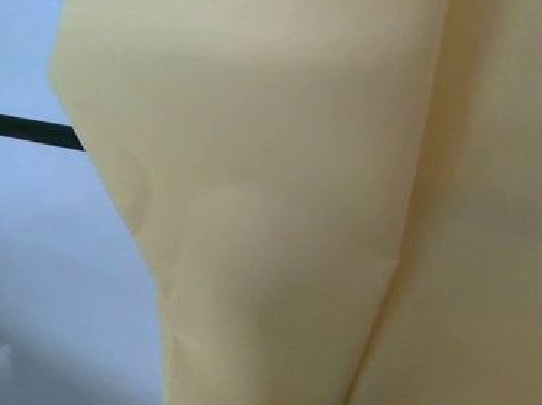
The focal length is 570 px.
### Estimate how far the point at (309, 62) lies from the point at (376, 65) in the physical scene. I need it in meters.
About 0.009 meters.

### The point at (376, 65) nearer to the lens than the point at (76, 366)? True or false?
True.

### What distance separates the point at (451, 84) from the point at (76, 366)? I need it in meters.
About 0.083 meters.

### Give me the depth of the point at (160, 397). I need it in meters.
About 0.101 meters.

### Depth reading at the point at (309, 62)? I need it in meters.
About 0.081 meters.

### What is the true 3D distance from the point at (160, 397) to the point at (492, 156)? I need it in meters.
About 0.069 meters.

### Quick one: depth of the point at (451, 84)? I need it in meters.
About 0.074 meters.

